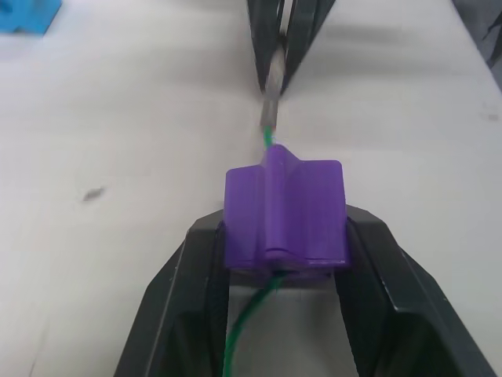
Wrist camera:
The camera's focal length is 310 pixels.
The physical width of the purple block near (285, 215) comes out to 1.3 inches.
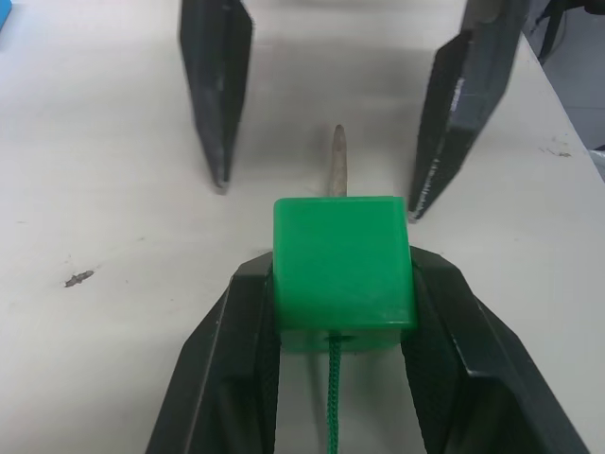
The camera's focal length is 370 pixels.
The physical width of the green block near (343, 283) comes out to 1.1 inches.
